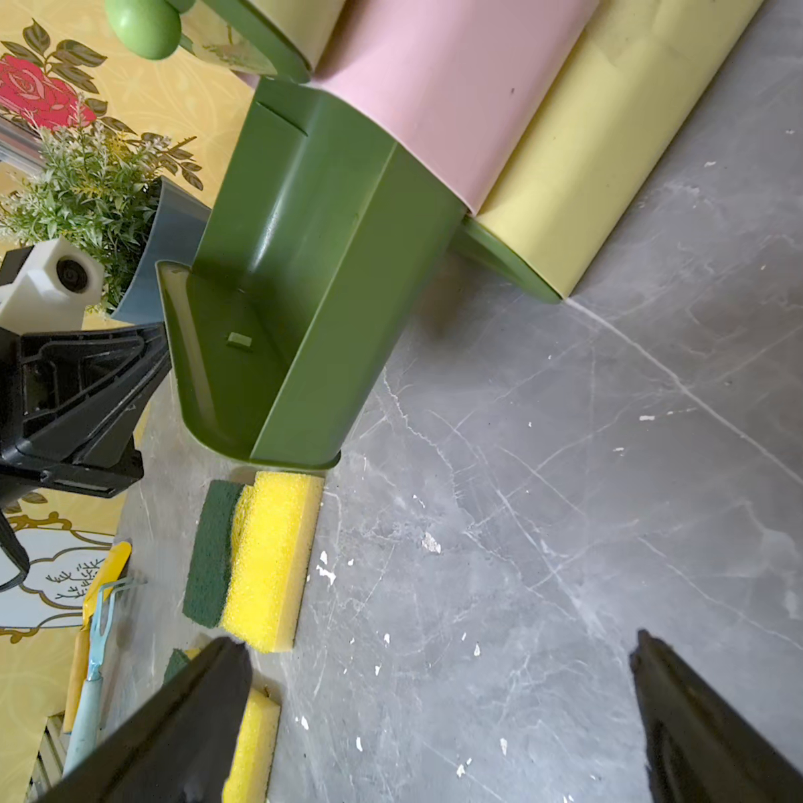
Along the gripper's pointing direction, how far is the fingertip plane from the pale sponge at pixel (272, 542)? In the gripper's forward direction, the gap from the tips to the pale sponge at pixel (272, 542) measures 7.7in.
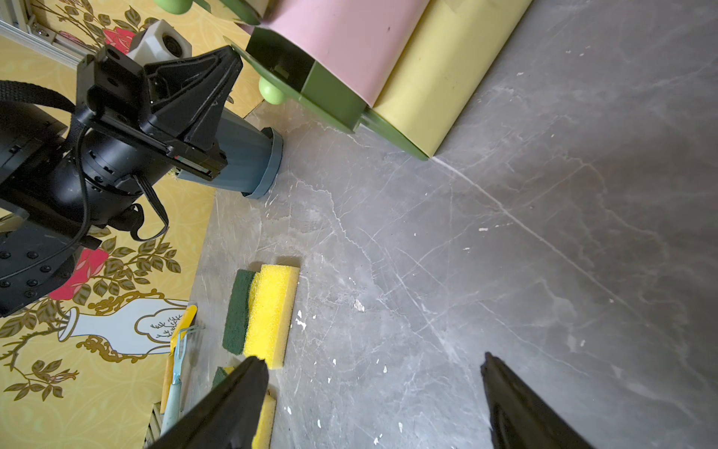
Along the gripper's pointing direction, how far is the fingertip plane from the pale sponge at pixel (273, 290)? In the gripper's forward direction, the gap from the tips to the pale sponge at pixel (273, 290) measures 7.7in.
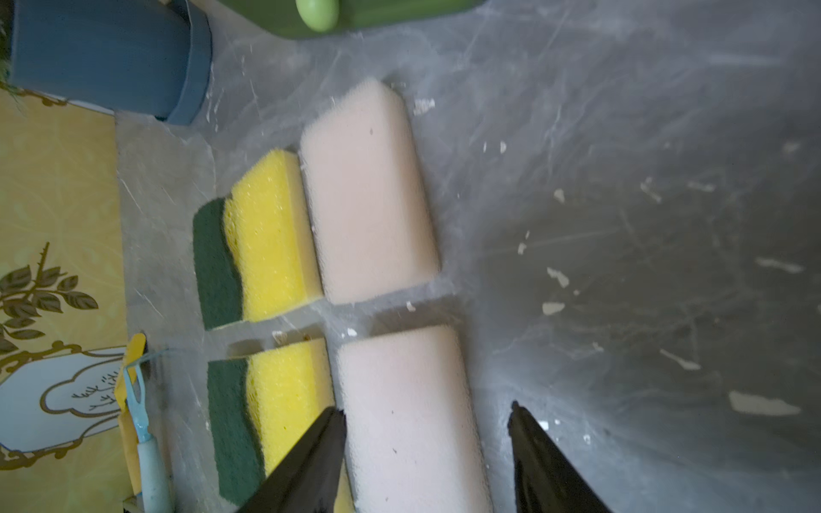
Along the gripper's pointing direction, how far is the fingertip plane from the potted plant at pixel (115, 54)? In the gripper's forward direction, the gap from the tips to the potted plant at pixel (115, 54) measures 10.2in.
